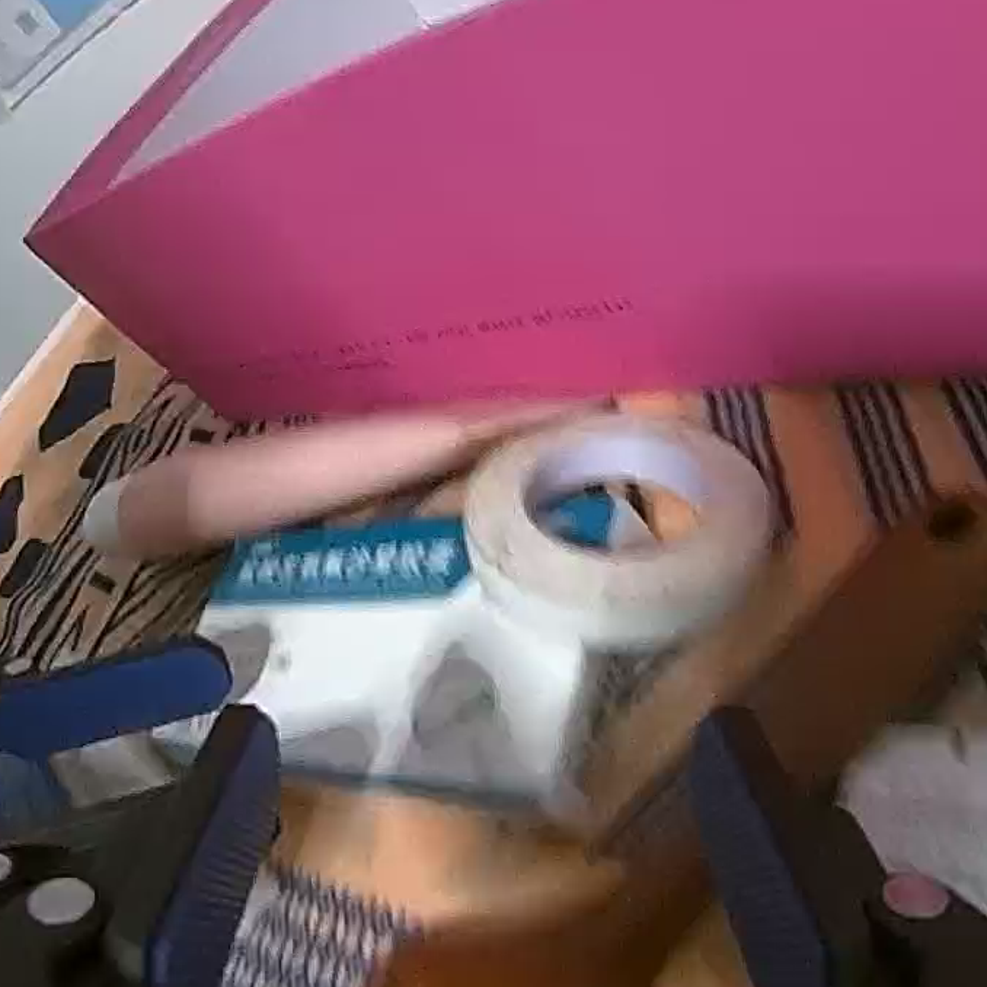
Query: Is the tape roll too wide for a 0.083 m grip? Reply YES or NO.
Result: NO
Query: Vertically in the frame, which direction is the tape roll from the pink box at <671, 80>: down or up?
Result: Down
